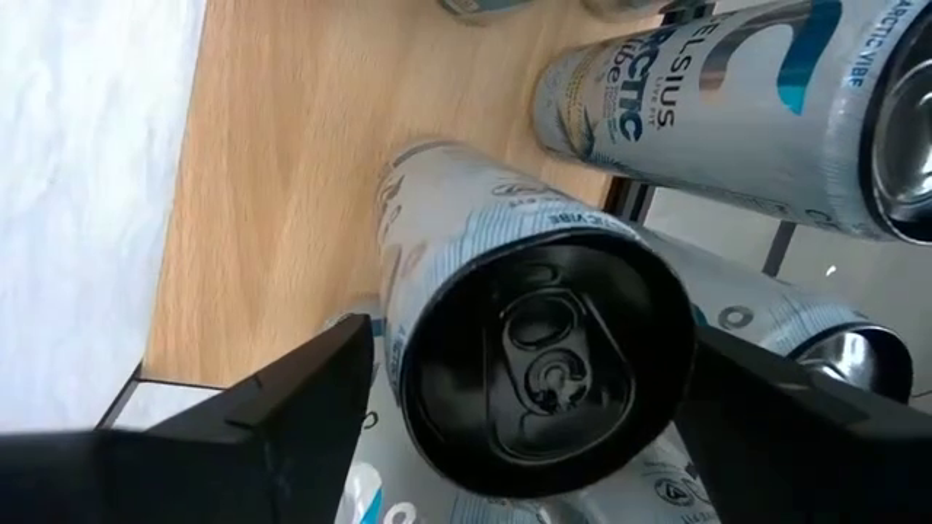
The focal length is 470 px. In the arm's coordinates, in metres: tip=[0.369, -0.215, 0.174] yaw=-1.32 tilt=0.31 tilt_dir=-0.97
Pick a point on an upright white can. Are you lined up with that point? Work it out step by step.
Upright white can: pixel (540, 350)
Going straight down, the gripper lands at: (507, 341)
Gap right in the image: about -0.002 m
Gap up in the image: about 0.007 m
Image right, in the arm's axes = (cos(yaw), sin(yaw)) = (cos(-1.32), sin(-1.32)) = (0.248, -0.969)
Image up, in the arm's axes = (-sin(yaw), cos(yaw)) = (0.969, 0.248)
Move = gap right * image right + gap up * image up = -0.002 * (0.248, -0.969) + 0.007 * (0.969, 0.248) = (0.006, 0.004) m
New position = tip + move = (0.369, -0.215) + (0.006, 0.004) = (0.375, -0.211) m
Length of the move = sqrt(0.006^2 + 0.004^2) = 0.007 m
Lined up (within 0.02 m)? 0.007 < 0.02, so yes
